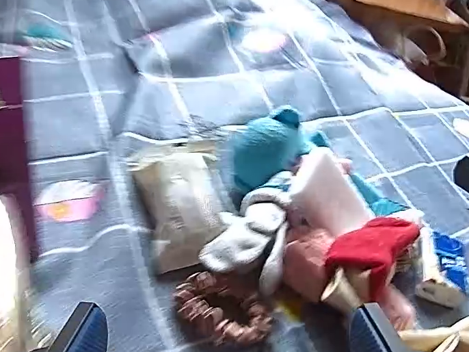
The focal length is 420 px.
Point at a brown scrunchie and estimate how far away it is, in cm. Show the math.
Pixel: (196, 298)
Opposite edges: (181, 284), (267, 335)
Apparent size = sqrt((267 - 181)^2 + (335 - 284)^2) = 100 px
Physical size ≈ 7.3 cm
Distance = focal length * physical size / apparent size = 420 * 7.3 / 100 = 30.7 cm
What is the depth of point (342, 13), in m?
0.935
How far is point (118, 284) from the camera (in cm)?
30.1
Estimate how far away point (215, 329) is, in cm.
28.4
